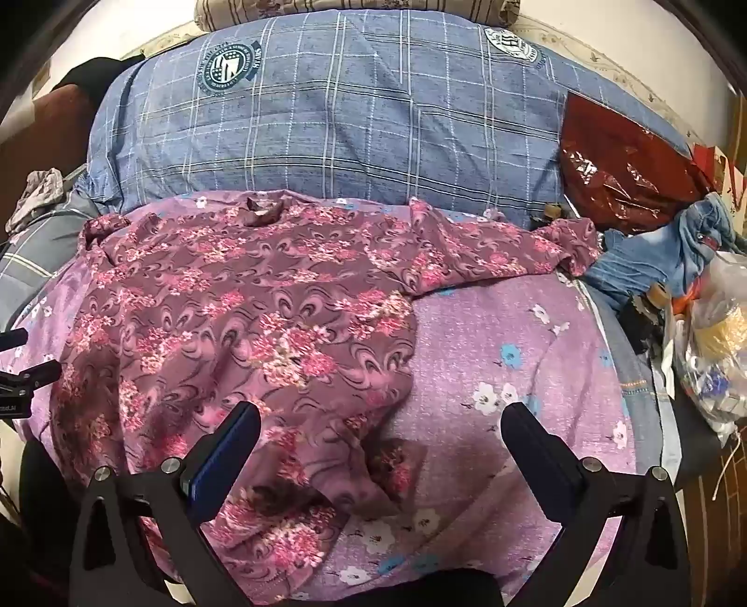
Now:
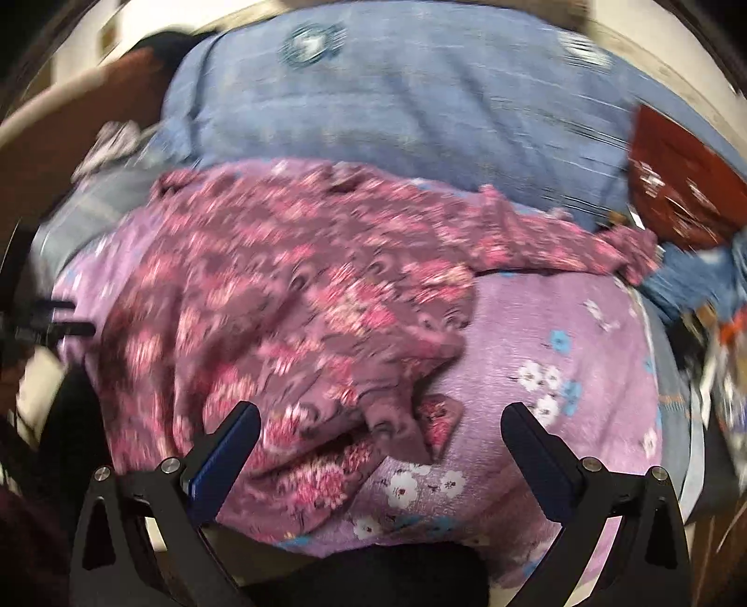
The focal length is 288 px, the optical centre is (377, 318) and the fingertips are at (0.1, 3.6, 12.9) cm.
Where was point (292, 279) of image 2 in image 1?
[222, 334]
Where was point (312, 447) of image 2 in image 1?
[276, 519]
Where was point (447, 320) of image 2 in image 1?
[390, 356]
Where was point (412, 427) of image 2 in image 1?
[373, 492]
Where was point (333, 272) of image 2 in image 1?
[263, 321]
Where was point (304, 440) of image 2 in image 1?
[267, 516]
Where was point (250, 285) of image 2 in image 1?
[182, 346]
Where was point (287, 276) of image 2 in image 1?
[217, 332]
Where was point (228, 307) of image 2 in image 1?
[163, 375]
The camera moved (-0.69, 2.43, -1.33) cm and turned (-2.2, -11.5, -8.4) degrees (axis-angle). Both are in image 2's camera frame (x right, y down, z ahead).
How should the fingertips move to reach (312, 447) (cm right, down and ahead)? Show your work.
In image 1: (276, 519)
Lens distortion: too large to triangulate
Depth ≈ 15.0 cm
Right of the camera ≈ -3.7 cm
Down from the camera ≈ 7.4 cm
From the fingertips = (right, down, depth) − fingertips = (-3.7, 7.4, 15.0) − (0.1, 3.6, 12.9) = (-3.8, 3.8, 2.1) cm
Between the fingers? no
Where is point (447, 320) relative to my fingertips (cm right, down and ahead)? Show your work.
In image 1: (390, 356)
Lens distortion: small
With the camera's turn undone = (390, 356) rotated by (2.2, 11.5, 8.4) degrees = (444, 352)
Parallax in y = 352 − 320 = 32 px
Pixels from centre = 352 − 318 = 34 px
Depth = (focal length × move down − pixels from centre × move ahead) ÷ parallax = (288 × 2.43 − 34 × (-1.33)) ÷ 32 = (699.84 − (-45.22)) ÷ 32 = 745.06 ÷ 32 = 23.3 cm
Right of the camera ≈ 5.8 cm
Down from the camera ≈ 0.1 cm
From the fingertips = (right, down, depth) − fingertips = (5.8, 0.1, 23.3) − (0.1, 3.6, 12.9) = (5.7, -3.5, 10.4) cm
Between the fingers? no
